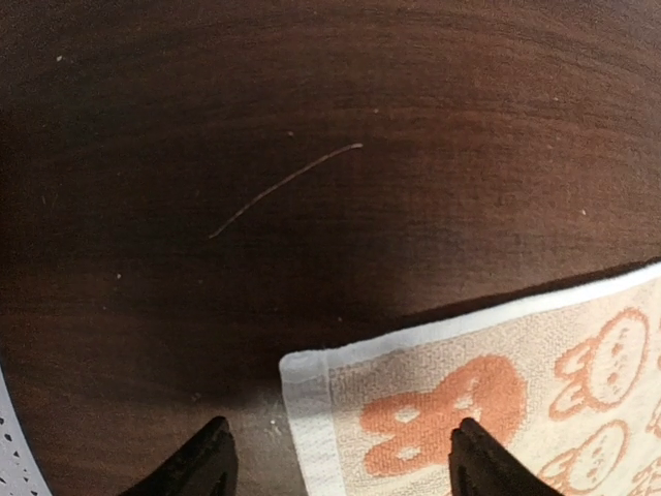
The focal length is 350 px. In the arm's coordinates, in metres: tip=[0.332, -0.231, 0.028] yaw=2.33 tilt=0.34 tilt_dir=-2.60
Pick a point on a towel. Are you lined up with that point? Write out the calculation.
Towel: pixel (556, 371)
Spot straight below the gripper: (338, 405)
Offset right in the picture ~ 0.088 m
Offset up in the picture ~ 0.004 m
Picture right, in the arm's axes = (cos(yaw), sin(yaw)) = (cos(2.33), sin(2.33)) = (-0.688, 0.725)
Picture up, in the arm's axes = (-sin(yaw), cos(yaw)) = (-0.725, -0.688)
Move = offset right * picture right + offset up * picture up = 0.088 * (-0.688, 0.725) + 0.004 * (-0.725, -0.688) = (-0.063, 0.061) m
Goal = tip + move = (0.332, -0.231) + (-0.063, 0.061) = (0.269, -0.170) m
Distance to move = sqrt((-0.063)**2 + 0.061**2) = 0.088 m
Lined up (within 0.02 m)? 0.088 >= 0.02, so no
